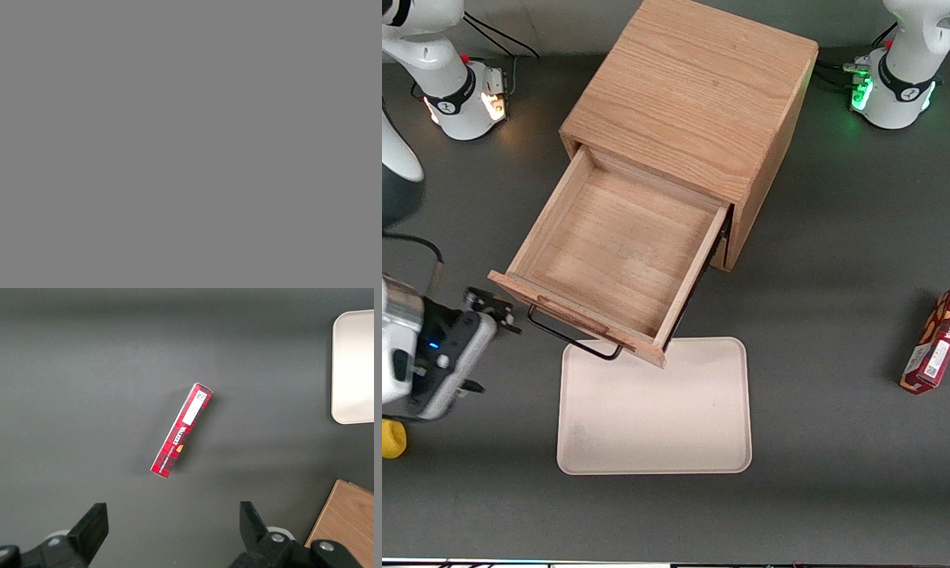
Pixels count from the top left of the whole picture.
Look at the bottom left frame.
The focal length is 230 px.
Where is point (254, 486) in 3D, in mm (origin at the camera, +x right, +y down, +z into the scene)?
(170, 144, 586)

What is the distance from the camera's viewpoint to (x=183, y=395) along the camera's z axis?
1.801 feet

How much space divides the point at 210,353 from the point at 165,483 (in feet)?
1.117

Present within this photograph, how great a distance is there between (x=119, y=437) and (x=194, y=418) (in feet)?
0.672

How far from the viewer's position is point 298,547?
10.0 centimetres

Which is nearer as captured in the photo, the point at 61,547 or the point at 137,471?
the point at 61,547

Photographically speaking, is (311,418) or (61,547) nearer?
(61,547)

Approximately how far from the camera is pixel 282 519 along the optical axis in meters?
0.604

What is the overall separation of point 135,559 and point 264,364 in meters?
0.611

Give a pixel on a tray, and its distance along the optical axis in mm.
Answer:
(353,366), 546 mm

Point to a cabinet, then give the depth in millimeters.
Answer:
(344, 527), 518 millimeters

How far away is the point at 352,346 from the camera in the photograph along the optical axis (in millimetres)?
540

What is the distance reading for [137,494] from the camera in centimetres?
58.5

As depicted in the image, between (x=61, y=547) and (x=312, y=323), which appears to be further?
(x=312, y=323)

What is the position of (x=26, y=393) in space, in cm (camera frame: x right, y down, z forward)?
(-39.2, -9.2, 54.5)

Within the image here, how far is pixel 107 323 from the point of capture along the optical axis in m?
0.525

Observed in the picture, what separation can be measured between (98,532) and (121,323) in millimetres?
515

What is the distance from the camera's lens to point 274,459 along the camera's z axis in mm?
574

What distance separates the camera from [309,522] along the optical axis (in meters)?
0.602
